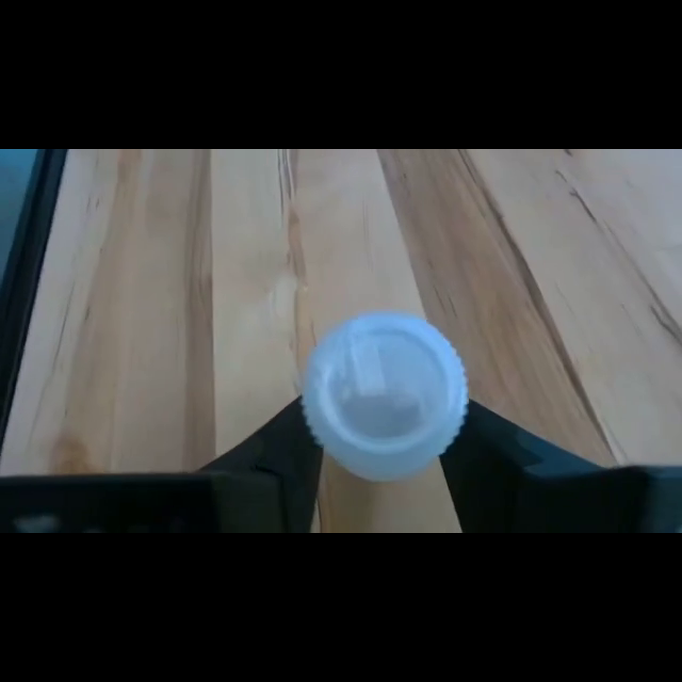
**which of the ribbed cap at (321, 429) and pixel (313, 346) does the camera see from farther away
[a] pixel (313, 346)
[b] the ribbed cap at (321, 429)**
a

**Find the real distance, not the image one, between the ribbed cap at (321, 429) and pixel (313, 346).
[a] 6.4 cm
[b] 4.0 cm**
a

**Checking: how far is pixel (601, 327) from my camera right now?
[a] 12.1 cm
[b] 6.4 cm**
a

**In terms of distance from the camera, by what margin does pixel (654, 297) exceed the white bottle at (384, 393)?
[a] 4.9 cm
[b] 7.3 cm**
a

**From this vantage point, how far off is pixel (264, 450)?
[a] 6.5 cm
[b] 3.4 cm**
a

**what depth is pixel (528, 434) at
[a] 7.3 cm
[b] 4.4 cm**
a

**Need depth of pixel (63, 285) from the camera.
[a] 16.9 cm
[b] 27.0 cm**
a

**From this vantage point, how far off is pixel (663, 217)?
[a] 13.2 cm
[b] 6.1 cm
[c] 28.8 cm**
a

